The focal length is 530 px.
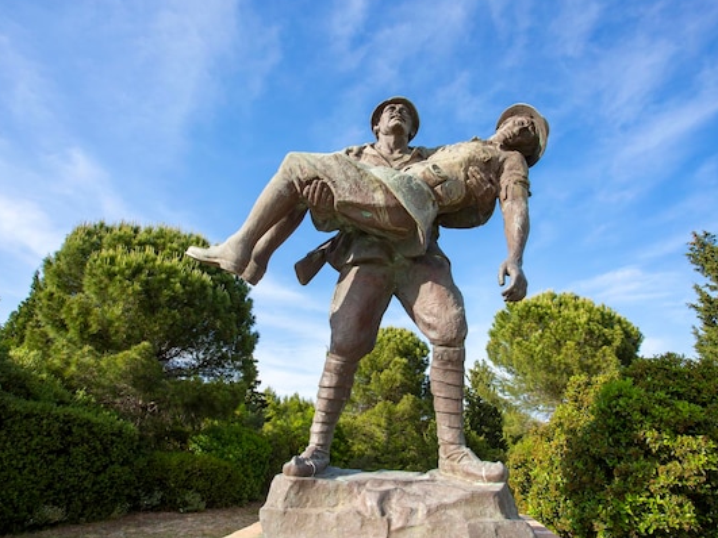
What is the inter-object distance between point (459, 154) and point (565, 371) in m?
12.7

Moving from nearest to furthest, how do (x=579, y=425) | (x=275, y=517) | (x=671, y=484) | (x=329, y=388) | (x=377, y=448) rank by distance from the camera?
1. (x=275, y=517)
2. (x=329, y=388)
3. (x=671, y=484)
4. (x=579, y=425)
5. (x=377, y=448)

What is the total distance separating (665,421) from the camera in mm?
4546

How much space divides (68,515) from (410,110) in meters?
7.72

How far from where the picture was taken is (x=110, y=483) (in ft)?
26.8

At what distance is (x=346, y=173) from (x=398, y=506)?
1547mm

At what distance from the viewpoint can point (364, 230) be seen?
2.80 metres

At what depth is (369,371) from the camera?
15.1 meters

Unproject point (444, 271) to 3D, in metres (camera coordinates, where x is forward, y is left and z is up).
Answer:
(2.83, -0.46, -0.01)

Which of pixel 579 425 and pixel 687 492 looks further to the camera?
pixel 579 425

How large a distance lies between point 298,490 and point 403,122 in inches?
83.0

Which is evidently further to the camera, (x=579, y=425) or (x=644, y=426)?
(x=579, y=425)

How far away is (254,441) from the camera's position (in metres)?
10.9

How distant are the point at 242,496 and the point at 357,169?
29.8ft

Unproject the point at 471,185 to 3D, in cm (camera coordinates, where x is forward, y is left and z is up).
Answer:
(283, -61, 45)

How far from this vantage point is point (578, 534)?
4.86m

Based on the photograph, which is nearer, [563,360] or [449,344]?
[449,344]

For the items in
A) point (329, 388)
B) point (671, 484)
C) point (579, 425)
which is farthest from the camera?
point (579, 425)

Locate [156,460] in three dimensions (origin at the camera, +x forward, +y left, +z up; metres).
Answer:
(9.34, 3.54, -3.34)

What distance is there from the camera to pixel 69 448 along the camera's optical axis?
7.68 m

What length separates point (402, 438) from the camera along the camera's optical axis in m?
13.2

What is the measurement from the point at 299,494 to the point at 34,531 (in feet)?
23.0

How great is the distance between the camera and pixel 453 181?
278 centimetres
